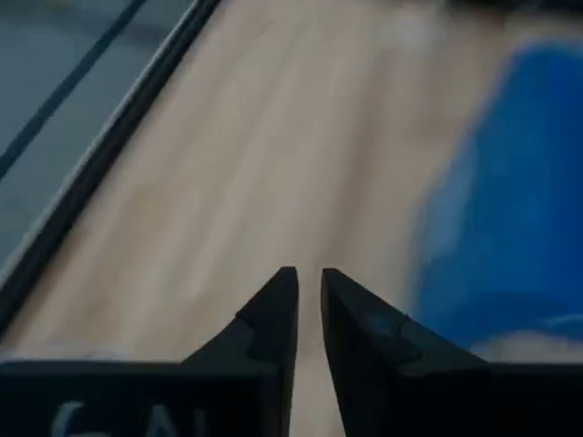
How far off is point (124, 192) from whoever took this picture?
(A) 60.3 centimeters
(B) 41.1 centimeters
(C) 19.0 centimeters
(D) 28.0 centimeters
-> (B) 41.1 centimeters
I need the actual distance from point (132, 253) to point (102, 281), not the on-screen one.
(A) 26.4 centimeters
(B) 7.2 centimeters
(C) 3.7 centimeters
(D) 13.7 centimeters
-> (C) 3.7 centimeters
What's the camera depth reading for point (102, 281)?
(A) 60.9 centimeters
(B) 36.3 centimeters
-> (B) 36.3 centimeters
